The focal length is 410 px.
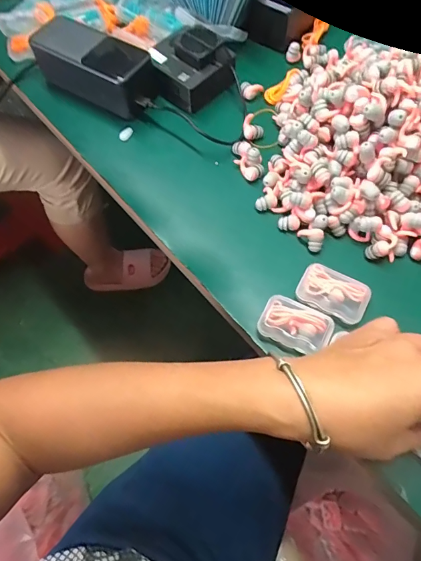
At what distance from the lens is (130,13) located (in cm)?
46.7

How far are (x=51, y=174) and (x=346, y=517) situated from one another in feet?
2.981

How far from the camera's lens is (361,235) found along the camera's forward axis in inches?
14.26

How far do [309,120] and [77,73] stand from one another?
0.765 ft

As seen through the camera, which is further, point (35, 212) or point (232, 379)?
point (35, 212)

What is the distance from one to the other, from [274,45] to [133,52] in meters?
0.166

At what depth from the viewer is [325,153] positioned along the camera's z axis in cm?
36.9

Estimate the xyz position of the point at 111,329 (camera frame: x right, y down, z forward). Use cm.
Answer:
(-29.7, 14.8, 122.6)

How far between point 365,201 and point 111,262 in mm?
758

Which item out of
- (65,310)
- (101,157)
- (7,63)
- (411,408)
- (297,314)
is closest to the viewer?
(411,408)

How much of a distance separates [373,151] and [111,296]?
96.0 cm

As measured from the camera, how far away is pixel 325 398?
8.94 inches

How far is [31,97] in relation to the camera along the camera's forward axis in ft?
1.454

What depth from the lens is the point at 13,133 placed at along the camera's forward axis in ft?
2.134

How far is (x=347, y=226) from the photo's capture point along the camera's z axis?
1.185ft

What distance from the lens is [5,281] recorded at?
1.090 meters

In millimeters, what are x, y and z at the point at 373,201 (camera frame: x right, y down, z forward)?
(138, -67, 344)

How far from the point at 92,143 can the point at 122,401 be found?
0.281m

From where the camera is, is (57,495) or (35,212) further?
(35,212)

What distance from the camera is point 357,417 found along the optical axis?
0.223 metres

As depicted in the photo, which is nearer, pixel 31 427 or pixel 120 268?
pixel 31 427

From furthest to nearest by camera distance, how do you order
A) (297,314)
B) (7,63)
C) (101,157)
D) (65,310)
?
(65,310) > (7,63) > (101,157) > (297,314)

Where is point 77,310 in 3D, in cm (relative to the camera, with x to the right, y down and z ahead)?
(-37.7, 8.4, 115.5)
